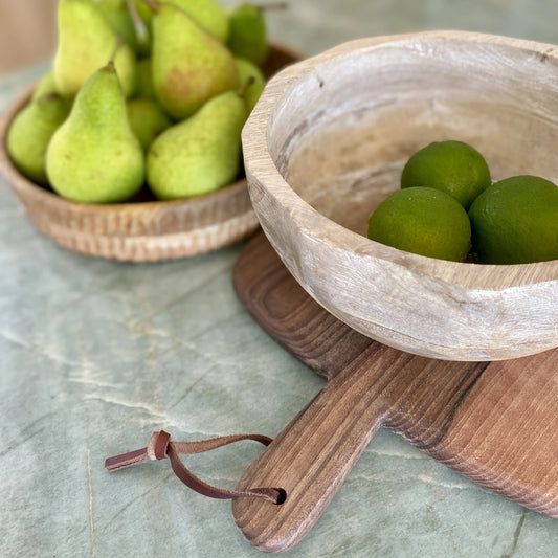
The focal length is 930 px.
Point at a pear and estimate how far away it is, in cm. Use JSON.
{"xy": [96, 146], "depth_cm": 62.1}
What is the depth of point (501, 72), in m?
0.61
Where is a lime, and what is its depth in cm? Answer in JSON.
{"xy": [422, 224], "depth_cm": 51.5}
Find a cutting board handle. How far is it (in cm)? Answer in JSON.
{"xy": [314, 454], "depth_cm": 50.2}
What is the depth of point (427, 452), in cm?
52.2
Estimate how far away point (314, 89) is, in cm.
59.1
